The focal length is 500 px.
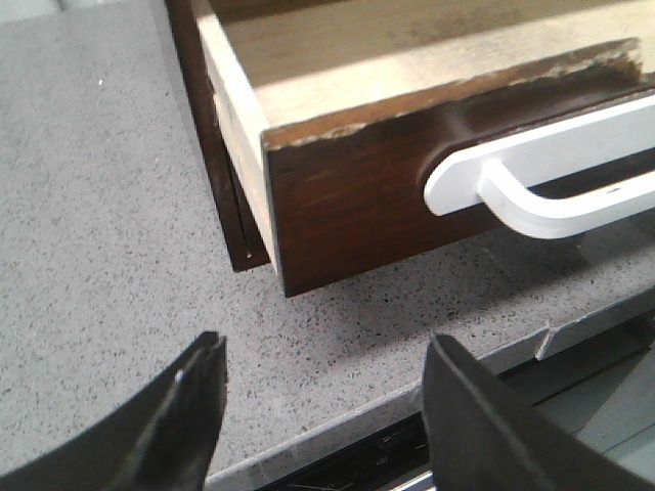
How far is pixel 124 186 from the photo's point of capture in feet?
1.376

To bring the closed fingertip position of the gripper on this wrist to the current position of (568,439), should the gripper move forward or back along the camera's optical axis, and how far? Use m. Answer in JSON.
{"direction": "back", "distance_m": 0.042}

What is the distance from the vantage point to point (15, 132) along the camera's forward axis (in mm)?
474

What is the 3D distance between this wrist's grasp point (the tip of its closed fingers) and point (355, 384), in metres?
0.192

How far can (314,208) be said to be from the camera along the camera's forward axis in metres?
0.174

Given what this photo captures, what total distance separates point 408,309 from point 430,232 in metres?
0.134

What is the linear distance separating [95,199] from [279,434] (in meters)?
0.247

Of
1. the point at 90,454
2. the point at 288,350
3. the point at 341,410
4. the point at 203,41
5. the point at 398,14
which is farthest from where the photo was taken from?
the point at 398,14

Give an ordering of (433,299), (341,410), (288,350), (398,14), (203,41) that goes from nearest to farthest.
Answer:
(203,41) → (341,410) → (288,350) → (433,299) → (398,14)

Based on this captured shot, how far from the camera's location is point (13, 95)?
516 mm

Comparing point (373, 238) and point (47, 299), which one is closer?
point (373, 238)

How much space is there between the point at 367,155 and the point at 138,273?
0.245m

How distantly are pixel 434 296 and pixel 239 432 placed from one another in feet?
0.487

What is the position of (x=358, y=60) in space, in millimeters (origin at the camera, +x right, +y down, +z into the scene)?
(19, -105, 322)

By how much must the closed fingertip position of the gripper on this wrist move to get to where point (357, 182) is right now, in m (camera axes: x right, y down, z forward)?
(0.011, -0.048, 0.058)

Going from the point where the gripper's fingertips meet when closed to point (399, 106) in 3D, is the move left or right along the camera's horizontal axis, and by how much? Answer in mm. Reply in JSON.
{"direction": "right", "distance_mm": 24}

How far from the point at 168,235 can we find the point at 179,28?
0.187 meters

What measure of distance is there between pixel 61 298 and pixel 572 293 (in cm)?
34.1

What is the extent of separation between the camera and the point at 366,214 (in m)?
0.187

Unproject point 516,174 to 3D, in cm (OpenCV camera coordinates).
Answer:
(7.3, -2.0, 19.6)

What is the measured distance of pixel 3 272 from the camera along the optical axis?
14.17 inches

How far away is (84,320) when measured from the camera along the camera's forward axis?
33.1 centimetres

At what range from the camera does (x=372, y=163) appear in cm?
17.1

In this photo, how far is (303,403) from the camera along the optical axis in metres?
0.290

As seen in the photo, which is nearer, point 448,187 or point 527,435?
point 527,435

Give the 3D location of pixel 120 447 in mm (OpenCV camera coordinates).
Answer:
(-28, 30, 68)

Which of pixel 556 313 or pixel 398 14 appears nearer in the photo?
pixel 556 313
